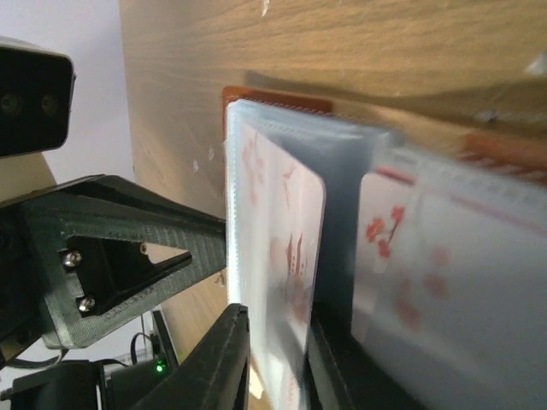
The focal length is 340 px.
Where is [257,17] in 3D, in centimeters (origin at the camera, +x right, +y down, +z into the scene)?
(-0.6, -6.5, 11.5)

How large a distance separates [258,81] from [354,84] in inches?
2.01

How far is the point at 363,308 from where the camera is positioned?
65 mm

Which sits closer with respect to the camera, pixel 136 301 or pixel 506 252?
pixel 506 252

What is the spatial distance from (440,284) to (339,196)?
0.101 ft

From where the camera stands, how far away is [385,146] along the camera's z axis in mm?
66

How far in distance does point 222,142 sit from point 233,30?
0.159 feet

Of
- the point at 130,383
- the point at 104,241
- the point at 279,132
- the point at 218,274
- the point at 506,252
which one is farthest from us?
the point at 130,383

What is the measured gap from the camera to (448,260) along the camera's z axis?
0.049m

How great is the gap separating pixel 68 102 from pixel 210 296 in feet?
0.437

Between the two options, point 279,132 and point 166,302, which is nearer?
point 279,132

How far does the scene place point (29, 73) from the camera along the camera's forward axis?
0.130 m

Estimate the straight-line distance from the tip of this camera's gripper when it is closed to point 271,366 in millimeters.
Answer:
20

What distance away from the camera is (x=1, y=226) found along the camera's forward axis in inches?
4.67

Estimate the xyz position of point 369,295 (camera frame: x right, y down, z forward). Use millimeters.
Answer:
(18, 17, 63)

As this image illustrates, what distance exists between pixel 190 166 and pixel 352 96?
0.515 feet

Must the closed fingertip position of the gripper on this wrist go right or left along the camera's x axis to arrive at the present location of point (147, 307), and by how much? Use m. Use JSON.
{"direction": "left", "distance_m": 0.054}

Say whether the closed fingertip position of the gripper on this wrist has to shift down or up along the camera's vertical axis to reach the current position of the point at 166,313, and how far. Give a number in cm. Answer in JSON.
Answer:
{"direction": "down", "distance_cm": 9.5}

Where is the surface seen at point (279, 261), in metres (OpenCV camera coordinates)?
(0.001, 0.014, 0.087)

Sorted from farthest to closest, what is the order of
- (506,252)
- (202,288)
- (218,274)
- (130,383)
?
1. (130,383)
2. (202,288)
3. (218,274)
4. (506,252)

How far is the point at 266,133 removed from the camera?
0.310ft

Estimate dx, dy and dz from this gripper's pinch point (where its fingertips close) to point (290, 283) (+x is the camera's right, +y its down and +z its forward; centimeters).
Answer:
(0.3, -1.4, -1.3)

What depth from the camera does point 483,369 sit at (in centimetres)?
4.6

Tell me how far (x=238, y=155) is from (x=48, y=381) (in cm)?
34.9

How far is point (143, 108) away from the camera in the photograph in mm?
361

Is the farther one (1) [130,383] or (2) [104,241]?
(1) [130,383]

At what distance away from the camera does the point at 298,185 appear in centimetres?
7.3
